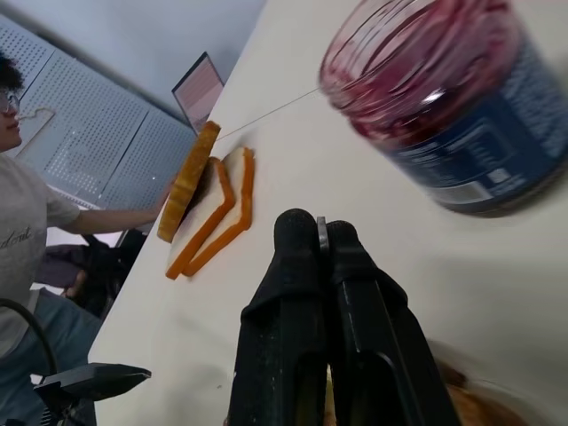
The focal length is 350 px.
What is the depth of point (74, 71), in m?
1.265
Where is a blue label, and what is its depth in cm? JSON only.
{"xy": [509, 141], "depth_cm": 10.4}
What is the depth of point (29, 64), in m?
1.194
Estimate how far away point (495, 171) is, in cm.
11.1
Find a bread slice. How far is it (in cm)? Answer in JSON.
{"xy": [186, 182], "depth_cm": 34.0}
